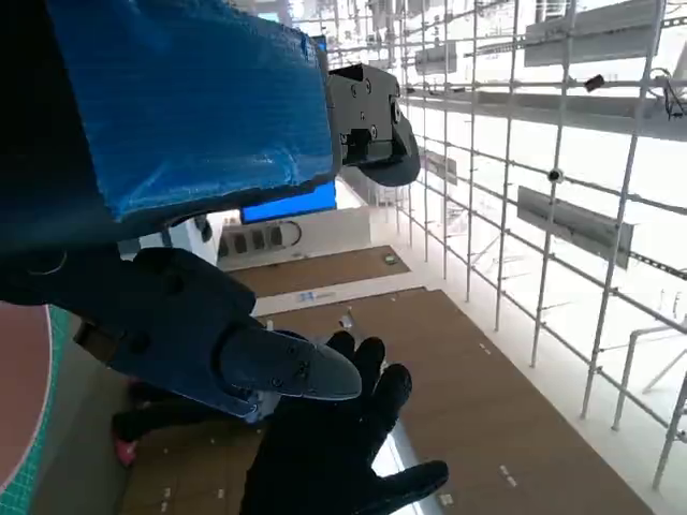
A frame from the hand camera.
Of the spot at pixel (x=271, y=238) and the spot at pixel (x=532, y=275), which one is farther from the camera?
=> the spot at pixel (x=271, y=238)
Which of the spot at pixel (x=102, y=465) and the spot at pixel (x=552, y=248) is at the front, depth-wise?
=> the spot at pixel (x=102, y=465)
Compute the norm of the vector from the spot at pixel (x=493, y=445) to the spot at pixel (x=102, y=465). Use metres.
=> 2.16 metres
How far away does the spot at pixel (x=130, y=415) sit from the point where this was shot (metres)?
=> 2.30 metres
How far back from the lens is the spot at pixel (x=493, y=445) (metres)?
=> 2.50 metres
